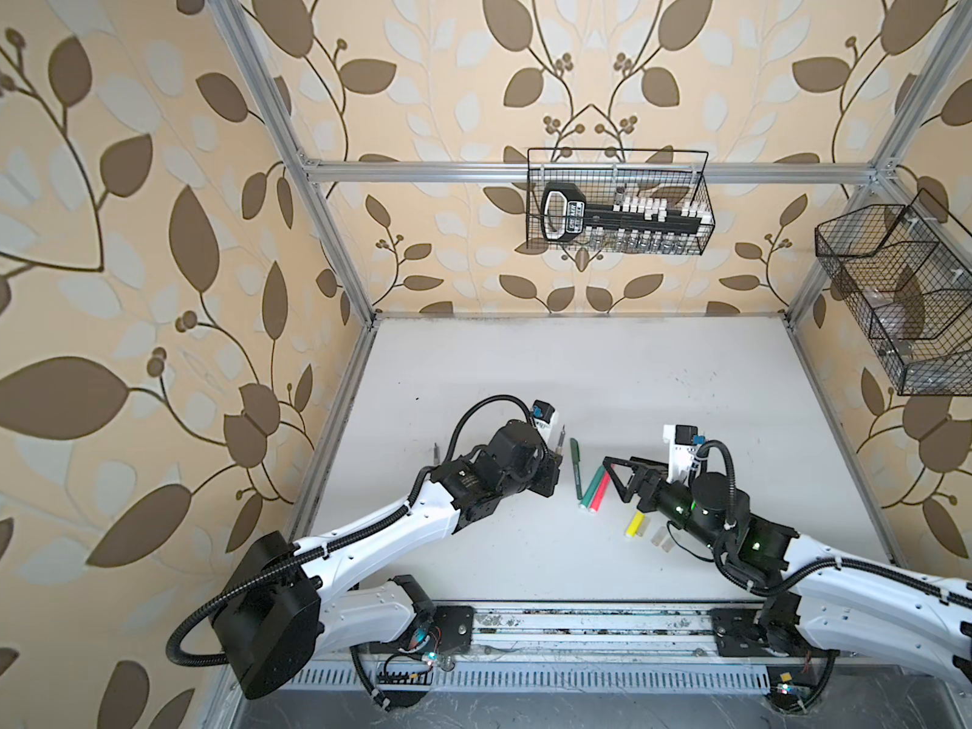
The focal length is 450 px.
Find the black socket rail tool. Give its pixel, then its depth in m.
(633, 223), 0.834 m
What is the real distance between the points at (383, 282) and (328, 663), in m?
0.841
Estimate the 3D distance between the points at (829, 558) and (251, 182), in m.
1.066
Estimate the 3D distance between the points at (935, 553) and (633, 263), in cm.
83.5
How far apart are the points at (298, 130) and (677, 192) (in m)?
0.781
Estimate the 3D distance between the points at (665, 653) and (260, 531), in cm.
75.6
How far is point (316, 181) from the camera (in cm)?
95.3
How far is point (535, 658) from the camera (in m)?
0.730
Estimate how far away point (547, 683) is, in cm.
70.9
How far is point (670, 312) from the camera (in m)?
1.260
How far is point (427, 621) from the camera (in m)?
0.660
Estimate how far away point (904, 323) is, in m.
0.805
